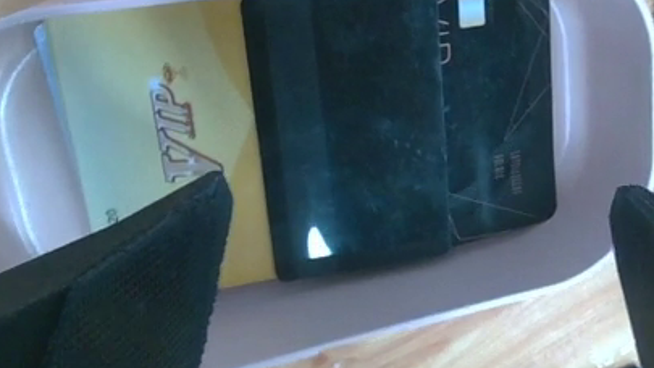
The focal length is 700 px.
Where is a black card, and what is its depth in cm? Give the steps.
Location: (343, 47)
Edges: (259, 138), (443, 115)
Size in pixels = sqrt((443 - 259)^2 + (138 - 115)^2) = 185 px
Real size ≈ 5.4 cm
Distance from the camera = focal length * real size / size in pixels = 700 * 5.4 / 185 = 20.4 cm
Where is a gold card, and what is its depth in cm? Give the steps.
Location: (147, 71)
Edges: (76, 160), (255, 137)
Size in pixels = sqrt((255 - 76)^2 + (160 - 137)^2) = 180 px
Real size ≈ 4.7 cm
Distance from the camera = focal length * real size / size in pixels = 700 * 4.7 / 180 = 18.3 cm
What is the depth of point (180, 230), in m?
0.119
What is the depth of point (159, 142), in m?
0.188
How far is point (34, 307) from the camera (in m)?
0.078
